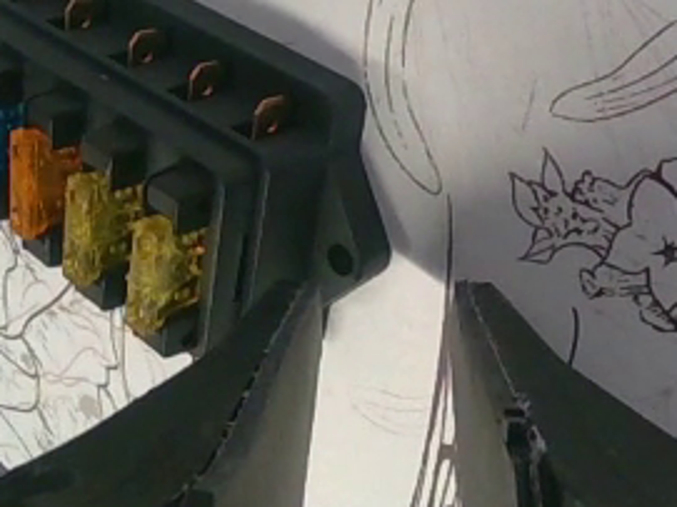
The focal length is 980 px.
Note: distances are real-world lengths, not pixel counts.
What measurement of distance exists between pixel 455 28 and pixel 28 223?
0.251 feet

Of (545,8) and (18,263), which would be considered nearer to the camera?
(545,8)

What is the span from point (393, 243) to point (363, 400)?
0.033 metres

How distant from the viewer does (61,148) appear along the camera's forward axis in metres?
0.159

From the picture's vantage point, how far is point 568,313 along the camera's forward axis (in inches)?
5.64

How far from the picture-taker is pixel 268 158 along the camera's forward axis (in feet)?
0.475

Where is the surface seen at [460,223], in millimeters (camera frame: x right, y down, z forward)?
(19, -5, 151)

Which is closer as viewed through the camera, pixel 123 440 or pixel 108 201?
pixel 123 440

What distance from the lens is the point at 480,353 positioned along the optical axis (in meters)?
0.114

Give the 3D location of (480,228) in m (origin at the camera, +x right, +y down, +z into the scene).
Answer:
(0.022, -0.004, 0.149)

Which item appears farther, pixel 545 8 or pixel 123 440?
pixel 545 8

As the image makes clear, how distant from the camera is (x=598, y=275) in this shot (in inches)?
5.43

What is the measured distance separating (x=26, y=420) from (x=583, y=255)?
18.6cm

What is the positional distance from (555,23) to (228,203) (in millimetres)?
53

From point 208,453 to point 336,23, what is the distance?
0.293 feet

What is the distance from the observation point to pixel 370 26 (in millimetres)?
150

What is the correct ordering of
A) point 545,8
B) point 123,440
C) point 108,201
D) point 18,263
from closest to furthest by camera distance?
point 123,440 < point 545,8 < point 108,201 < point 18,263

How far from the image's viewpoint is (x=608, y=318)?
13.9 cm

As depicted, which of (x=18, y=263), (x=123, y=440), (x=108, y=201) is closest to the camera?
(x=123, y=440)

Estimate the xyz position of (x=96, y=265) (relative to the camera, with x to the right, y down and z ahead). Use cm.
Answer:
(-3.8, 0.2, 15.7)

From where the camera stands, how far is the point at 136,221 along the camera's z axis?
0.514 feet

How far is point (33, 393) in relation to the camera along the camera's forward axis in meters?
0.265
